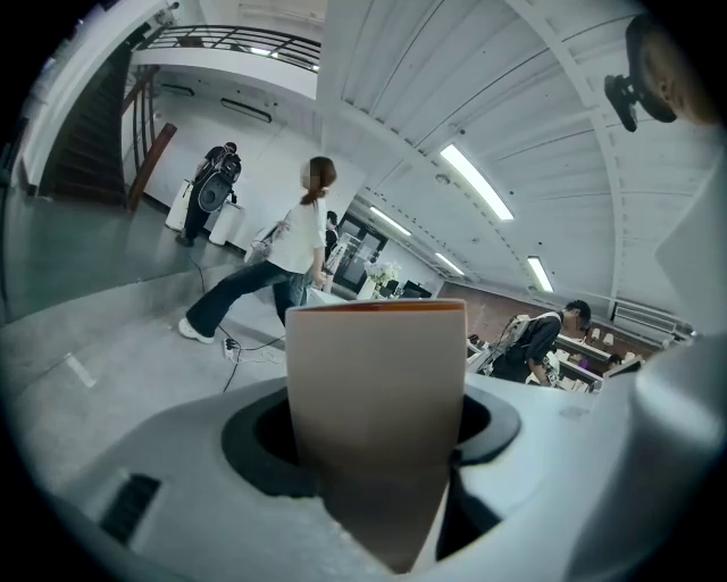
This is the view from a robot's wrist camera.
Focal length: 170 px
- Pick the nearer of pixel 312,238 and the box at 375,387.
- the box at 375,387
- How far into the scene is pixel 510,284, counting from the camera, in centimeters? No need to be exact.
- roughly 415 cm
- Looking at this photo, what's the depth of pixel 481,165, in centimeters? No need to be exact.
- roughly 163 cm
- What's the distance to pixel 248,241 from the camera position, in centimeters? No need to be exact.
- roughly 274 cm
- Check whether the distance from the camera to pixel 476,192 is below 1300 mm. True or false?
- false
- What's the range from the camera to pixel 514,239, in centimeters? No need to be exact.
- roughly 253 cm
